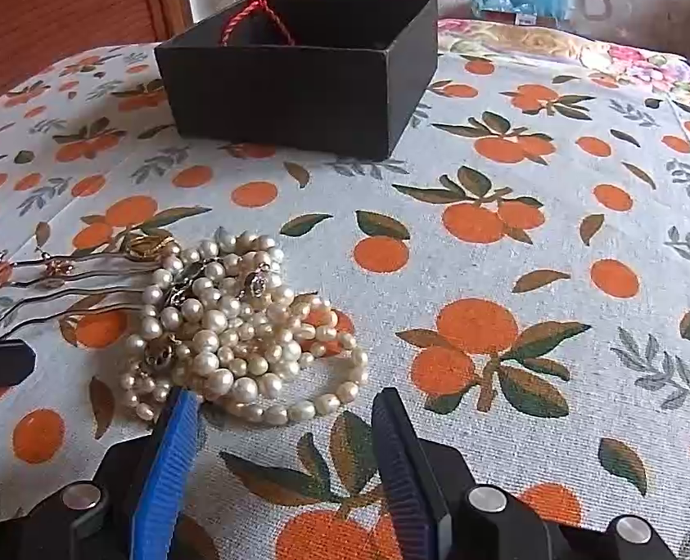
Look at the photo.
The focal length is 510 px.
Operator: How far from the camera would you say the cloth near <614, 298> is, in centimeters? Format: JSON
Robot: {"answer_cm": 17.0}
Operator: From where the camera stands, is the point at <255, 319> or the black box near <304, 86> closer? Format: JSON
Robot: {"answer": "point at <255, 319>"}
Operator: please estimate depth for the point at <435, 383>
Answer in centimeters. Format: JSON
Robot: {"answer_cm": 15.0}
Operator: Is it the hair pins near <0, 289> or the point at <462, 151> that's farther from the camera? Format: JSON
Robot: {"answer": "point at <462, 151>"}
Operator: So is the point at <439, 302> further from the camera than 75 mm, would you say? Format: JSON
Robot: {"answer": true}
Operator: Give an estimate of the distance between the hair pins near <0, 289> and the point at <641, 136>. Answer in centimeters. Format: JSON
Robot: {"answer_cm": 35.1}
